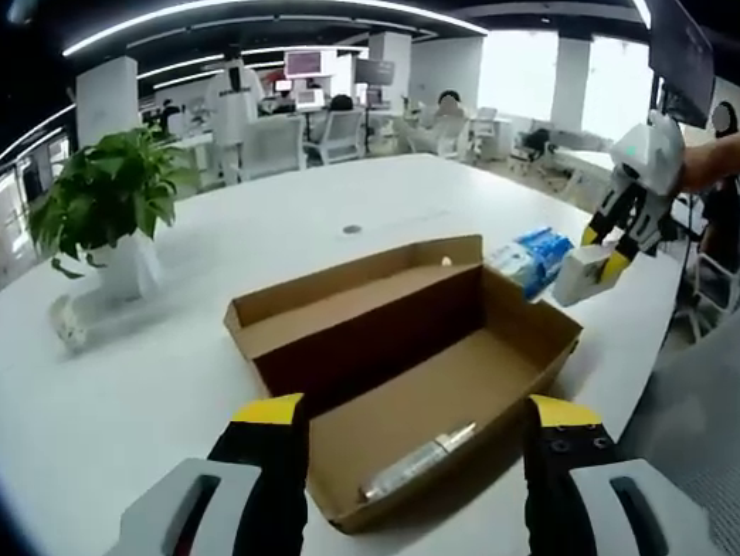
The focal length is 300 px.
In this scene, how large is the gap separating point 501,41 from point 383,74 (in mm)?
2846

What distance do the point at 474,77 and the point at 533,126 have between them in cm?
177.8

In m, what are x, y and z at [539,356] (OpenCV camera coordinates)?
(0.203, 0.098, 0.316)

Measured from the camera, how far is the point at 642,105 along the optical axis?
2.451m

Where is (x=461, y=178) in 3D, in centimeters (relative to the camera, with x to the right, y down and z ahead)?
(31.5, -35.3, 98.3)

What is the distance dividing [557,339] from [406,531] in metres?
0.258

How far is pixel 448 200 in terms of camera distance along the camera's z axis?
0.785 meters

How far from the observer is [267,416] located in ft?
0.301

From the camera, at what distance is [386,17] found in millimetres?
4133

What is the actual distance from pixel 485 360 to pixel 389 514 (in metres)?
0.214

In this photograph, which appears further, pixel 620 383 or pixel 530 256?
pixel 530 256

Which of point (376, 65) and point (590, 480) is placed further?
point (376, 65)

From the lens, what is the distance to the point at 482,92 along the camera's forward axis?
4.677 meters

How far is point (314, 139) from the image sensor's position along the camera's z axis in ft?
8.862

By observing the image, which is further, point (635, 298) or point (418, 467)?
point (635, 298)

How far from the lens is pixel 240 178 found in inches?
78.31

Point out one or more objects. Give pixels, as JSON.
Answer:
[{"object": "potted plant", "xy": [111, 200]}]

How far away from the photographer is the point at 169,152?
44.9cm
